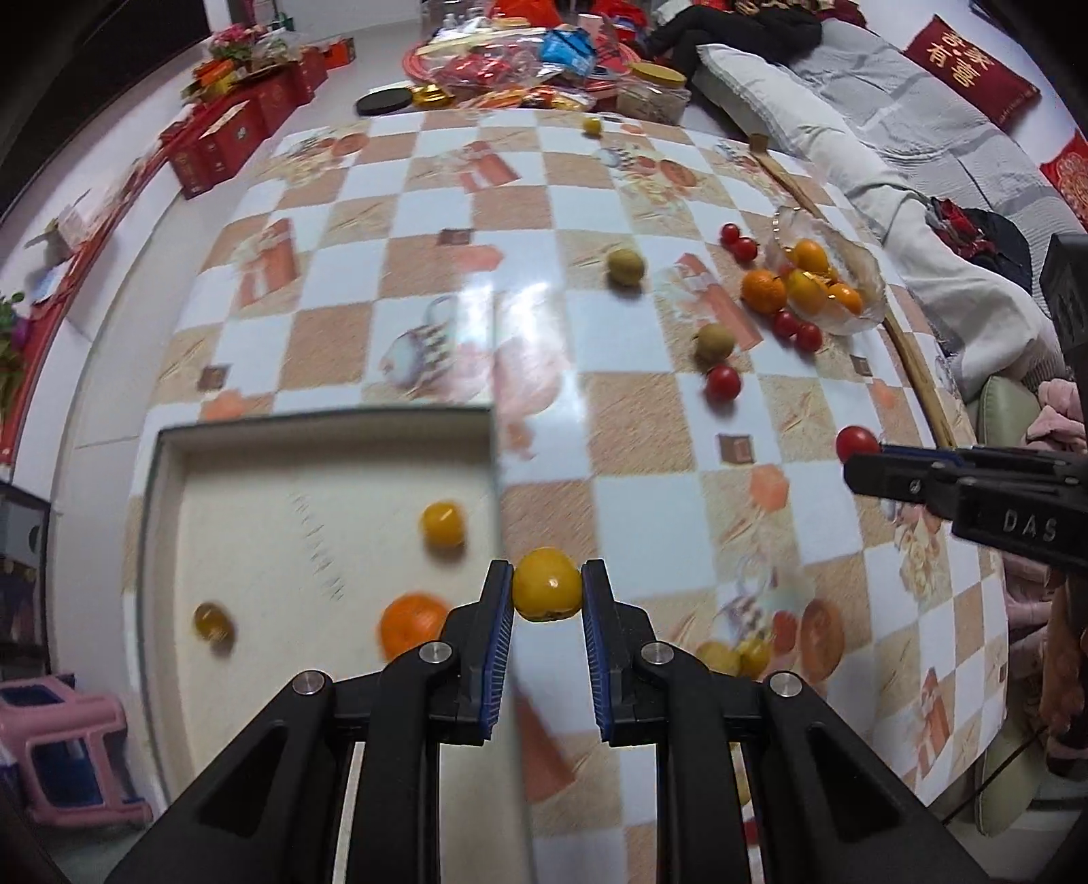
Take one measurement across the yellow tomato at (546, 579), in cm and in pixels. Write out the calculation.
Real span: about 2.2 cm
Opposite edges: (546, 546), (548, 621)
Span in the image = sqrt((548 - 546)^2 + (621 - 546)^2) = 75 px
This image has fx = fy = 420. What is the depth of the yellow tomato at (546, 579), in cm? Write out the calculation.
Depth = focal length * real span / span in the image = 420 * 2.2 / 75 = 12.3 cm
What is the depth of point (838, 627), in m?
0.208
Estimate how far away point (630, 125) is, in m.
0.374
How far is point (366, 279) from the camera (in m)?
0.259
